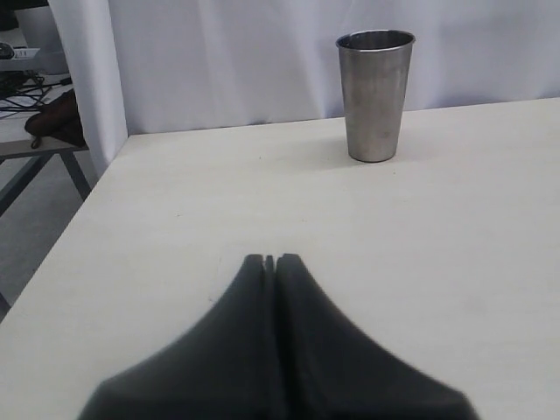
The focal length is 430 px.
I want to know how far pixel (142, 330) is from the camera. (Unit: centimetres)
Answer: 35.9 cm
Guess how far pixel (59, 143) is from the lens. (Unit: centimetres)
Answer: 72.4 cm
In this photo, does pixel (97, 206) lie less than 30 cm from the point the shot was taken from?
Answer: no
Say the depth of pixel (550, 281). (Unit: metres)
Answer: 0.357 m
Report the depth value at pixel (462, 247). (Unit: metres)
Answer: 0.403 m
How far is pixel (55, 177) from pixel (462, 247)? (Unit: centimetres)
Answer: 208.2 cm
